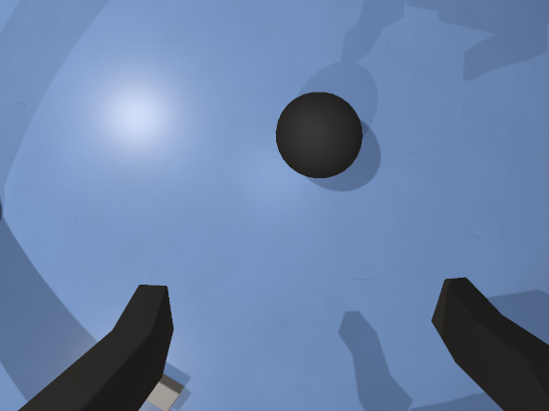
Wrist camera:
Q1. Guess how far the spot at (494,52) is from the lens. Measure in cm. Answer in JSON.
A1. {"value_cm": 26.4}

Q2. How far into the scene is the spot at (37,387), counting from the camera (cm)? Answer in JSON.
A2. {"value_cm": 27.1}

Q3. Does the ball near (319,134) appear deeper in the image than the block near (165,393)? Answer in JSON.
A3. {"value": false}

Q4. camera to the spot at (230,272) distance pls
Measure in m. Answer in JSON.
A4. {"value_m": 0.269}

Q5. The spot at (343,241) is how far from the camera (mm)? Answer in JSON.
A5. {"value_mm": 270}

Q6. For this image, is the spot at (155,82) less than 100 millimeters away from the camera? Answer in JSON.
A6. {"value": false}

